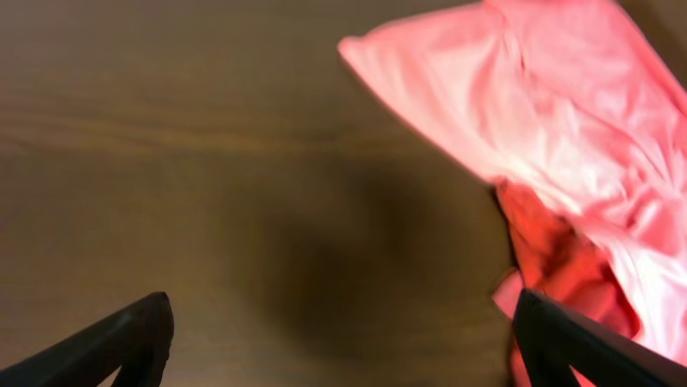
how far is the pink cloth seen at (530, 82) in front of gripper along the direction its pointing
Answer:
31.4 centimetres
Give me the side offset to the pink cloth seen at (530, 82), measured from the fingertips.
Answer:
Right 20.1 centimetres
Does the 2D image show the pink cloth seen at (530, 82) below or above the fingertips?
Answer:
Above
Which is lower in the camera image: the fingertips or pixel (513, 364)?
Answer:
Pixel (513, 364)
